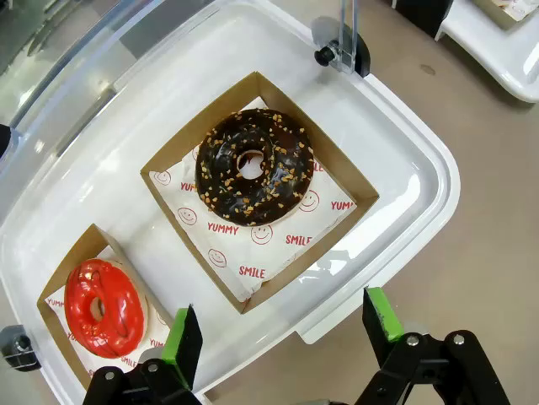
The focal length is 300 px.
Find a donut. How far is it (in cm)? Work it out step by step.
Position in the image: (244, 202)
Endpoints: (196, 167), (312, 167)
Span in the image = 312 - 196 = 116 px
Actual span ~ 8.8 cm
Depth = focal length * actual span / span in the image = 300 * 8.8 / 116 = 22.8 cm
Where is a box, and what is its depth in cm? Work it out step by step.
Position in the image: (253, 86)
Endpoints: (194, 117), (315, 261)
Span in the image = sqrt((315 - 194)**2 + (261 - 117)**2) = 188 px
Actual span ~ 14.9 cm
Depth = focal length * actual span / span in the image = 300 * 14.9 / 188 = 23.8 cm
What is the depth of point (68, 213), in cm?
28.0
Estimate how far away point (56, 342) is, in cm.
23.3
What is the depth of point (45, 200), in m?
0.288
